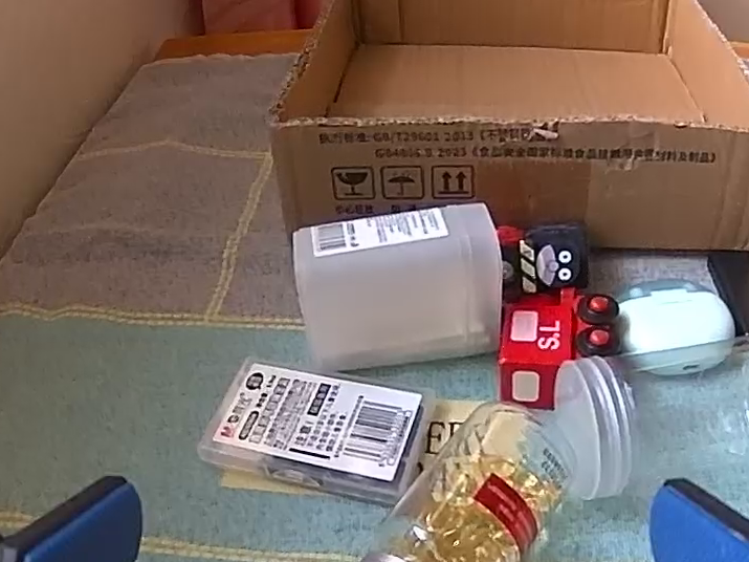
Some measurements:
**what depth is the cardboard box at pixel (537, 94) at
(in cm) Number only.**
50.4

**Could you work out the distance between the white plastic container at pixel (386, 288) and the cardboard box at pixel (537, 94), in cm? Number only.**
25.1

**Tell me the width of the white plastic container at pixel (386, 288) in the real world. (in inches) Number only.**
3.2

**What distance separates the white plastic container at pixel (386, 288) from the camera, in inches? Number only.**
12.4

